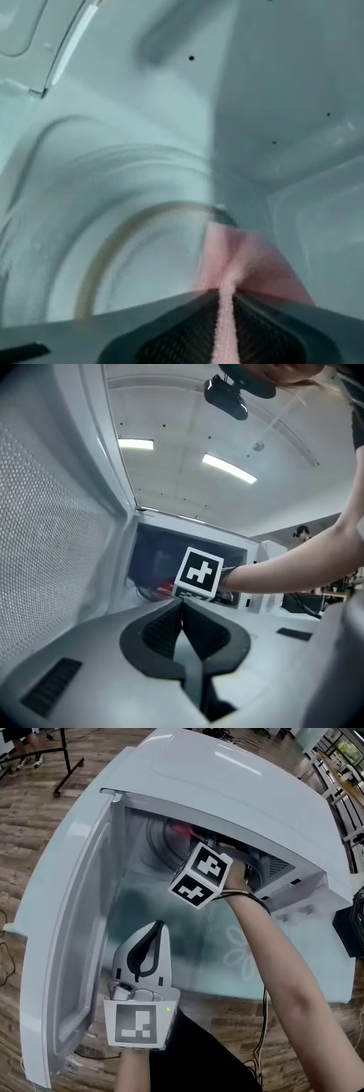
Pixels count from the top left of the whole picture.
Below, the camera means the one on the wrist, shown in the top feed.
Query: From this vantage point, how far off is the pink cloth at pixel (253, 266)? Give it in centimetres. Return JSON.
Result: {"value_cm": 11}
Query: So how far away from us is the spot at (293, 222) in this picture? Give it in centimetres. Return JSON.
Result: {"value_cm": 22}
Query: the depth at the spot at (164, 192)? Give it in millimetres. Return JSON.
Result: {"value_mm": 139}
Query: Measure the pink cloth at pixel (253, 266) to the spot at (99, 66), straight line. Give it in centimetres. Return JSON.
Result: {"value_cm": 16}
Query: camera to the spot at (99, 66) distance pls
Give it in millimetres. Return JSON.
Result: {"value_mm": 117}
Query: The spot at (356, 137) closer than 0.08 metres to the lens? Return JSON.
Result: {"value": false}
